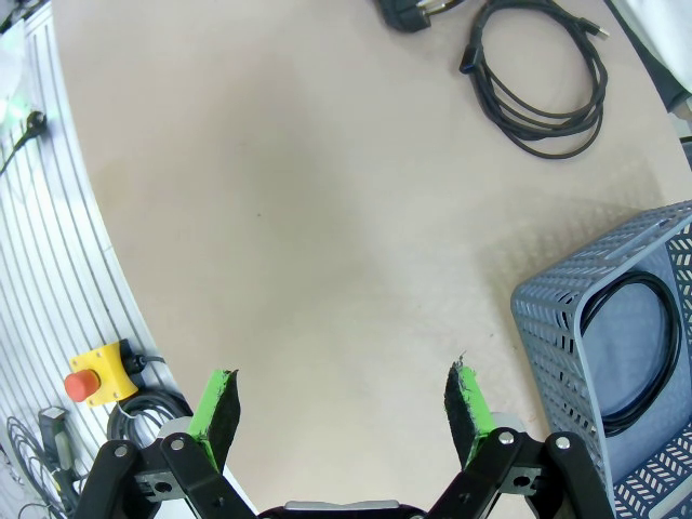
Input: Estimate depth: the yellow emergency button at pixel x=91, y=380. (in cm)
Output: About 40.4 centimeters
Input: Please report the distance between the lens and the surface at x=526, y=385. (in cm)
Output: About 32.6 centimeters
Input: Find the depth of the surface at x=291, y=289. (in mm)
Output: About 325 millimeters
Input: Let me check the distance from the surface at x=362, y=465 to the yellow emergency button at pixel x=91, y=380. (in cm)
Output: About 34.5 centimeters
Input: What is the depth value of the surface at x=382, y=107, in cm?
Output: About 31.6 centimeters
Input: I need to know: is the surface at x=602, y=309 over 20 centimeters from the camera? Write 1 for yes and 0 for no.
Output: 1
